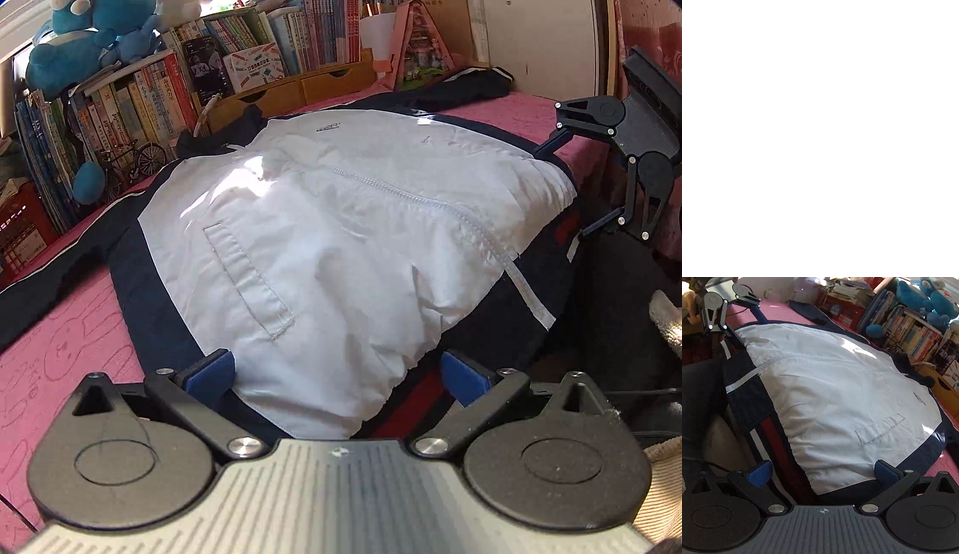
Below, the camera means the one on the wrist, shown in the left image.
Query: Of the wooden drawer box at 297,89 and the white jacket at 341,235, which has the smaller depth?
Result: white jacket
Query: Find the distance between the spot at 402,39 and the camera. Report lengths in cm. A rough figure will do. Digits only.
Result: 57
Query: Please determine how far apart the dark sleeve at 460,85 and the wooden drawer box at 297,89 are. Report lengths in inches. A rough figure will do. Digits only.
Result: 15
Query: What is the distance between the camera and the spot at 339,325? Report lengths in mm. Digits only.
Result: 150
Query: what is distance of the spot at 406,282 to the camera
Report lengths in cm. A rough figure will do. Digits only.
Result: 16
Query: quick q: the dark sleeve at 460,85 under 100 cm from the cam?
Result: Yep
